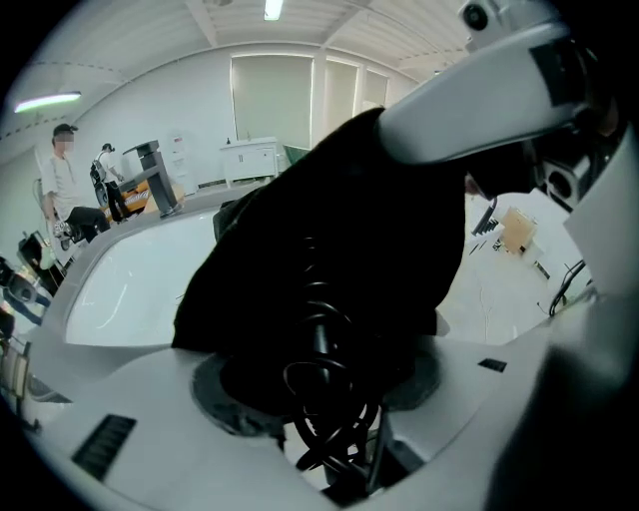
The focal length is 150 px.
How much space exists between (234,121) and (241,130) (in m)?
0.229

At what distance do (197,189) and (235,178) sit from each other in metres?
1.002

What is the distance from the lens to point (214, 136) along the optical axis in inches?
83.55

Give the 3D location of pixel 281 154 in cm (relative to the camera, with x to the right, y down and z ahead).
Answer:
(-72.0, -202.9, 274.4)

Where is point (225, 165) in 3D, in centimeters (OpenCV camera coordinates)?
(-162.4, -156.5, 223.4)

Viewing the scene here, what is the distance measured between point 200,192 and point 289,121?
232.1cm

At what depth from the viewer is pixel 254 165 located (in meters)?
2.425

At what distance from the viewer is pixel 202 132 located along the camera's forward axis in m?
1.973

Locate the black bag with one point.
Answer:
[330, 201]

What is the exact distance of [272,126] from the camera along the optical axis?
2457 millimetres

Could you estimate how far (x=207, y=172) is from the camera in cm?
249.3

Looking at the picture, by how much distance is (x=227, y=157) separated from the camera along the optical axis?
7.080ft

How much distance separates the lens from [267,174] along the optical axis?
2619 millimetres

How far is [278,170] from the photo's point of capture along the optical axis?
2929 millimetres

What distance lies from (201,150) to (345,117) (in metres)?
3.189
